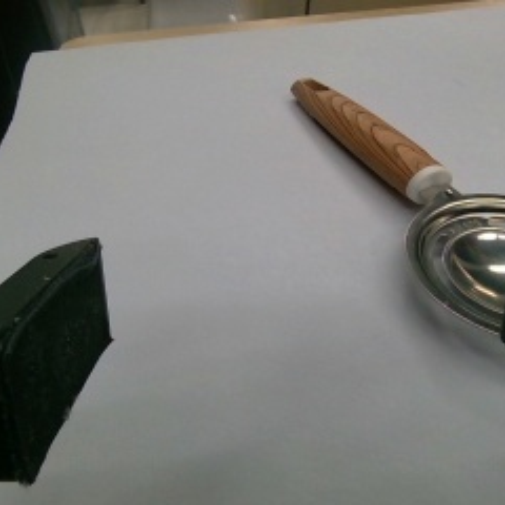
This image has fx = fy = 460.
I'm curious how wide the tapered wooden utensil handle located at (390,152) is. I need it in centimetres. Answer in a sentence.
Side to side, the width of the tapered wooden utensil handle located at (390,152) is about 2.0 cm.
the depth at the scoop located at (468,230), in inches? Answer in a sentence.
The camera is separated from the scoop located at (468,230) by 6.5 in.
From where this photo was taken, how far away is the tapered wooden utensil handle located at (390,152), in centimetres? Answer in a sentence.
From where the picture was taken, the tapered wooden utensil handle located at (390,152) is about 19.6 cm away.
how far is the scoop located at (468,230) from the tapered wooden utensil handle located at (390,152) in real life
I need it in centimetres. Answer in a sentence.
The scoop located at (468,230) lies at a distance from the tapered wooden utensil handle located at (390,152) of about 5.1 cm.
